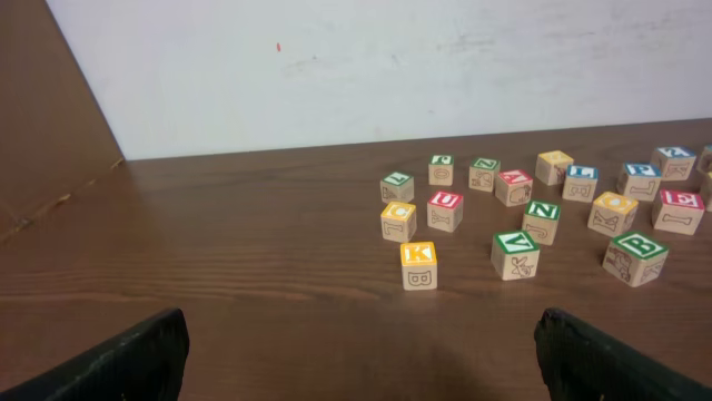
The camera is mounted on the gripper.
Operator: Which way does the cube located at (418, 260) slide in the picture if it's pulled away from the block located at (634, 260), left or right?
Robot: left
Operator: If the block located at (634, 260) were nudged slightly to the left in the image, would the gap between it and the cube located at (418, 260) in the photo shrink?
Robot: yes
